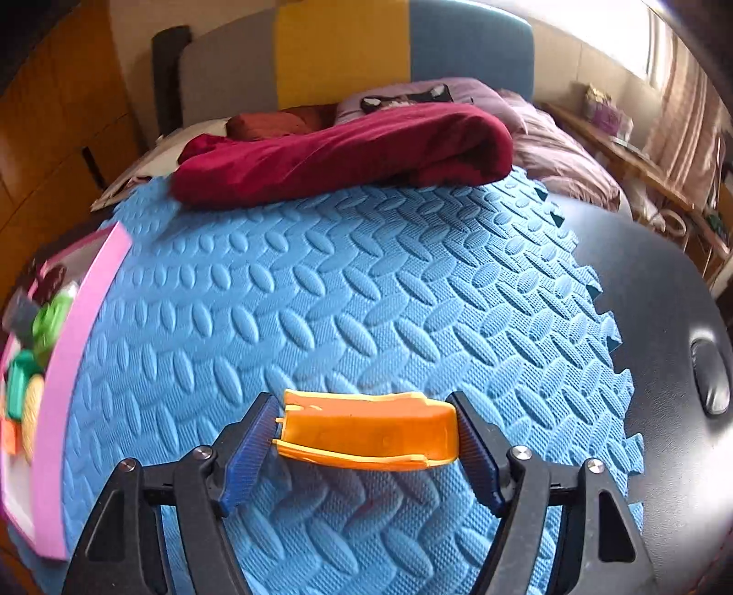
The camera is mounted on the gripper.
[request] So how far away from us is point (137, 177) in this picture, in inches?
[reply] 14.3
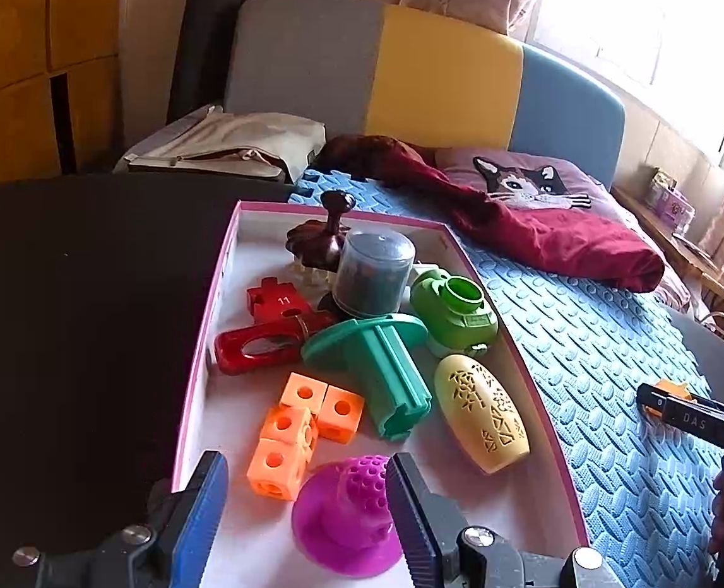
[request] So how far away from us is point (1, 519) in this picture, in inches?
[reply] 4.2
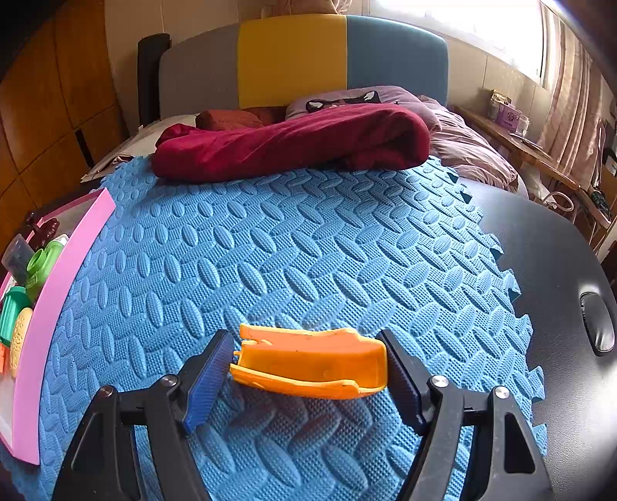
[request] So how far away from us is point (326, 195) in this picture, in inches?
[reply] 8.1
